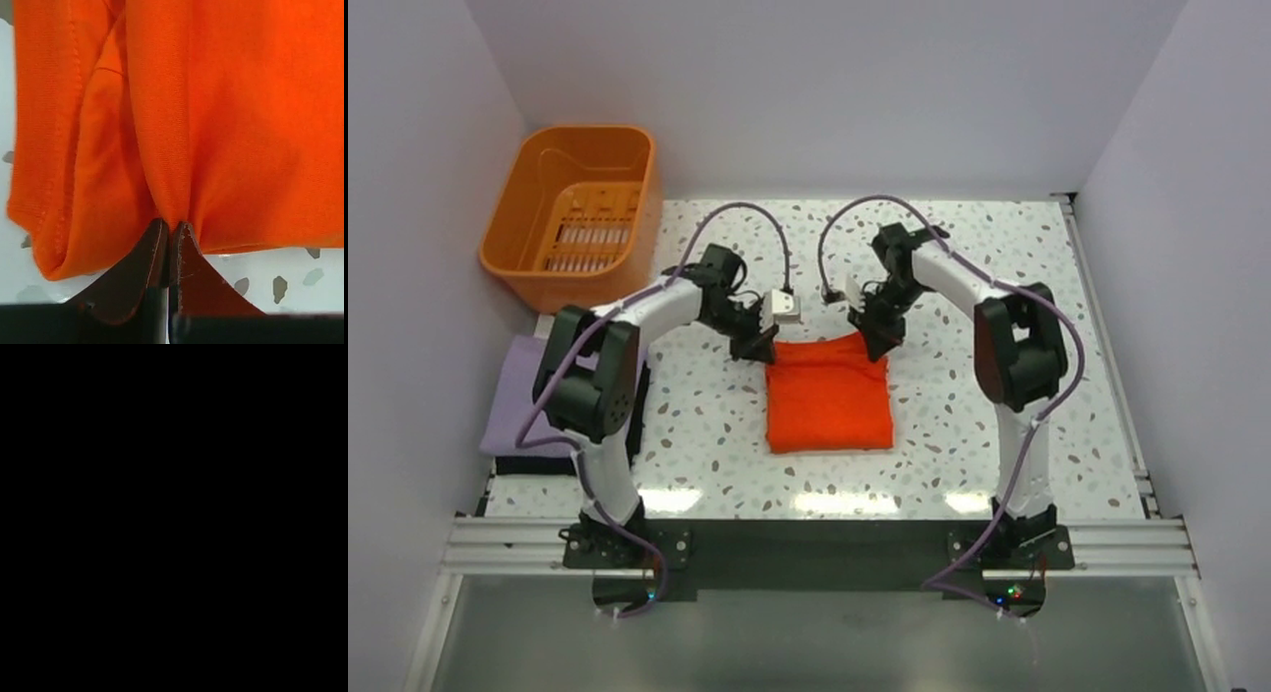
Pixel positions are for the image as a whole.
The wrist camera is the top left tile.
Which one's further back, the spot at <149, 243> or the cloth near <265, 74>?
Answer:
cloth near <265, 74>
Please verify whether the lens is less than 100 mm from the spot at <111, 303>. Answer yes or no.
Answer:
Yes
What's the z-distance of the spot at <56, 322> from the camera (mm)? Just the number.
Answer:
34
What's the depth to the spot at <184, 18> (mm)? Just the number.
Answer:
154
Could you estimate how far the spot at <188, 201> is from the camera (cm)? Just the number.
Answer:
15.2
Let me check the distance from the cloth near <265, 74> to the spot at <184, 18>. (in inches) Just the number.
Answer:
1.7
